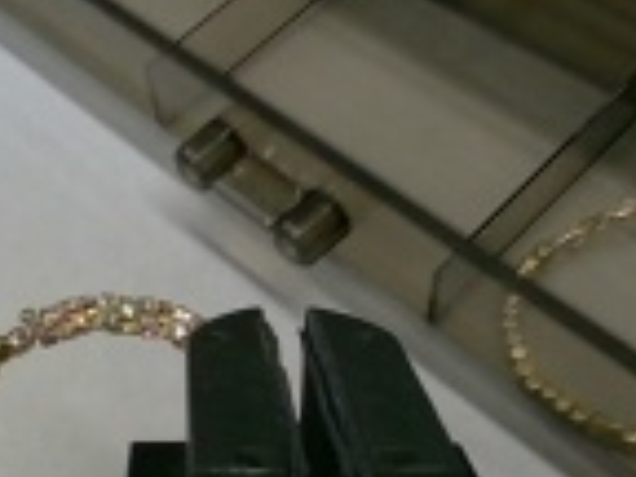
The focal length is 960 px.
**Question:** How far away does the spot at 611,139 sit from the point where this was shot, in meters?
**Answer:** 0.194 m

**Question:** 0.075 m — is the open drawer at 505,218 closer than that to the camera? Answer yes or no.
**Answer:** no

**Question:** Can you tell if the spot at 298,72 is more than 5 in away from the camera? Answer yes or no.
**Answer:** yes

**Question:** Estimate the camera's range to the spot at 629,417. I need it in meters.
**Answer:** 0.160 m

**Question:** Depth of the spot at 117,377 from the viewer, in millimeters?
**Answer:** 169 mm

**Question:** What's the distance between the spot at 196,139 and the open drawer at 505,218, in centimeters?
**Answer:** 5.7 cm

